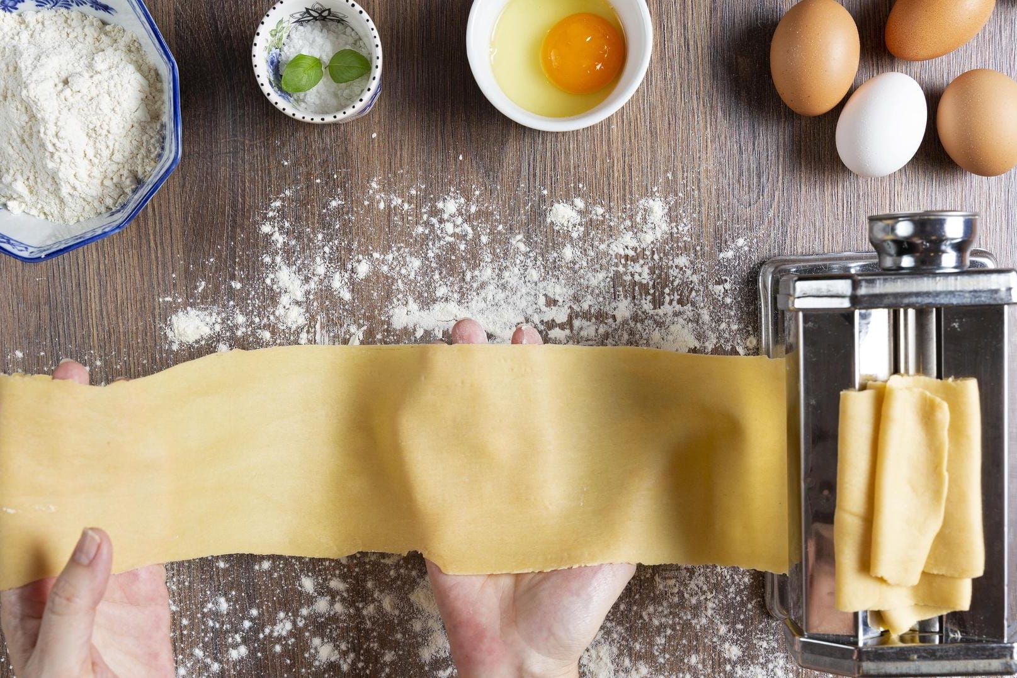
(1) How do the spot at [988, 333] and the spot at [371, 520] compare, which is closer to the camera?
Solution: The spot at [988, 333].
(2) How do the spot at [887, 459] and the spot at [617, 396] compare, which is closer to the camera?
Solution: The spot at [887, 459].
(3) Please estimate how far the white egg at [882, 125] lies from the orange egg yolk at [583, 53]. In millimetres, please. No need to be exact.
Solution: 164 mm.
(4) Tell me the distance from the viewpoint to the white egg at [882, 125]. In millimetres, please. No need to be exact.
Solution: 450 mm.
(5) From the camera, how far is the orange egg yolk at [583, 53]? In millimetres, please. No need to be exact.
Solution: 459 mm.
